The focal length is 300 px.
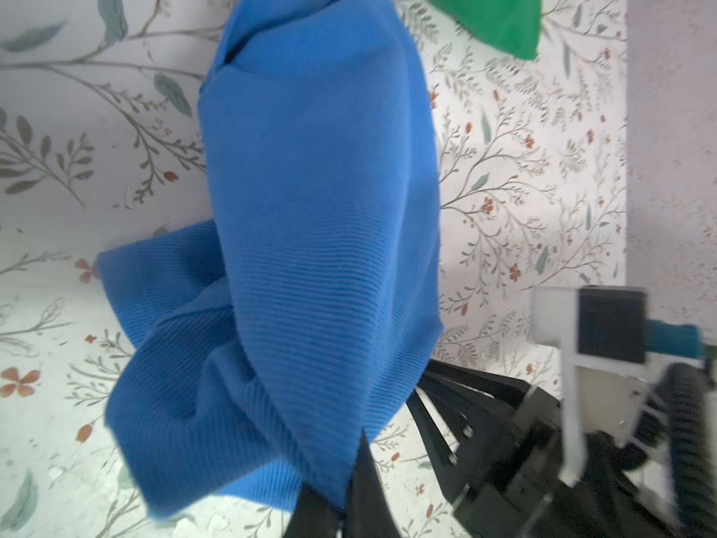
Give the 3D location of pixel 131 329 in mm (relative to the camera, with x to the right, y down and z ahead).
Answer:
(-113, 28, 145)

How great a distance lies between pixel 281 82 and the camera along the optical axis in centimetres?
14.0

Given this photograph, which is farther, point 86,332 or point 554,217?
point 554,217

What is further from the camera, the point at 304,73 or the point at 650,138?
the point at 650,138

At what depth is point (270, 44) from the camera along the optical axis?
147mm

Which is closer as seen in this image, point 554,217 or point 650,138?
point 554,217

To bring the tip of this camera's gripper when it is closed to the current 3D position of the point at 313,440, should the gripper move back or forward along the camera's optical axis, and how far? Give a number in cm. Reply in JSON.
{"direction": "back", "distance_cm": 2.2}

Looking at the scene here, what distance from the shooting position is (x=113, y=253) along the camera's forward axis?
14.2 centimetres

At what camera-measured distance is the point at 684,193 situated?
445 mm

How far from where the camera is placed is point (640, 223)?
1.598 ft

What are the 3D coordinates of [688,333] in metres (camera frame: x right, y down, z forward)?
(0.147, 0.027, 0.143)

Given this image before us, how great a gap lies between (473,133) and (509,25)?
0.078 metres

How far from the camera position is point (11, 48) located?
0.404 feet

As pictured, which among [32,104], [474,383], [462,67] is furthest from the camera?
[462,67]

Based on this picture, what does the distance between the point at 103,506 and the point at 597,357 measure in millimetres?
255

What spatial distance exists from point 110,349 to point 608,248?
54.4cm

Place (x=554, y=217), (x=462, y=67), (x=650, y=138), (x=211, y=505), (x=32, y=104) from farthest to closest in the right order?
1. (x=650, y=138)
2. (x=554, y=217)
3. (x=462, y=67)
4. (x=211, y=505)
5. (x=32, y=104)

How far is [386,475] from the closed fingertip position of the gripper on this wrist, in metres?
0.186

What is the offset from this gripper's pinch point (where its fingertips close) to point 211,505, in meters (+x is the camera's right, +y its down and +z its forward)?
(-0.082, 0.081, 0.082)

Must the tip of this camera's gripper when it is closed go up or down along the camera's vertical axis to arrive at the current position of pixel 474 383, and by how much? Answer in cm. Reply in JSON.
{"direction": "down", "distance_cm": 2.5}

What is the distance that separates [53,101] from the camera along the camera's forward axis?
0.131 m

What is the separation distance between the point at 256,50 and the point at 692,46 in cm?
58.7

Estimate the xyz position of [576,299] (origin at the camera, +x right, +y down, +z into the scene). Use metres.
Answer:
(0.106, 0.014, 0.152)

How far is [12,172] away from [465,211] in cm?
29.1

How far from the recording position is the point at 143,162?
0.493 feet

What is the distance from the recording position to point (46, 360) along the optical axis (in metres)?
0.134

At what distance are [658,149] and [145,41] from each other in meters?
0.629
